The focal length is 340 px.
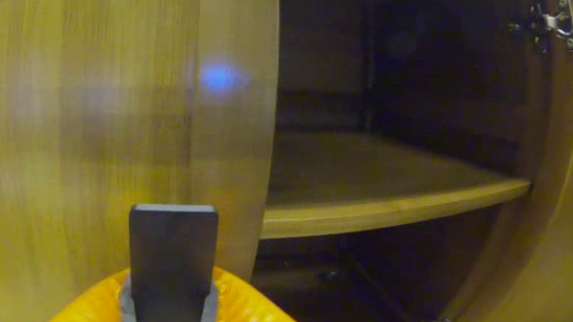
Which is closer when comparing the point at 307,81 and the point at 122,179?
the point at 122,179

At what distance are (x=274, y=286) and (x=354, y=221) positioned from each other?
0.399m

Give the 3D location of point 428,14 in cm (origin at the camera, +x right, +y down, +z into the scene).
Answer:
(21.5, -20.6, 39.0)

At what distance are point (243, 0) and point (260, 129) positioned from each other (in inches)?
2.49

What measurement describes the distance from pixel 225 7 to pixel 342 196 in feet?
0.507

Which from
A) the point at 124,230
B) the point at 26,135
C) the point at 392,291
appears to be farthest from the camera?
the point at 392,291

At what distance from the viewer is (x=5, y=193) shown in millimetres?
114

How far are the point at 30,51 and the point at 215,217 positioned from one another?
0.108m

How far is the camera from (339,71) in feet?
1.755

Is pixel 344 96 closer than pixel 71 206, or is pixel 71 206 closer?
pixel 71 206

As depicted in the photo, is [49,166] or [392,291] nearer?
[49,166]

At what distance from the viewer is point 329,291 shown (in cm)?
53.6

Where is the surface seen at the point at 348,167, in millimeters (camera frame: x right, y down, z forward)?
(58, 8, 307)

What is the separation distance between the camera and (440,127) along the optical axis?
0.400 m

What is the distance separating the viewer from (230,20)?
0.125 meters

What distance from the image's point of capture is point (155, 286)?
112 millimetres

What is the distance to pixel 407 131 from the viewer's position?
467 mm

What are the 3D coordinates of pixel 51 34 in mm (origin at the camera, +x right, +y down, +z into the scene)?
(-93, -58, 101)

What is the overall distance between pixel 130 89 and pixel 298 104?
0.420 metres

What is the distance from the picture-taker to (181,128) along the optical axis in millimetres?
134

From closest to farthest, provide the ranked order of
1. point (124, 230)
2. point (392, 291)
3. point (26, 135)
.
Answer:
point (26, 135)
point (124, 230)
point (392, 291)

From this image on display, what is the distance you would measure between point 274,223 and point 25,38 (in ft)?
0.521

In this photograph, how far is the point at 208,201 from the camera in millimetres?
145
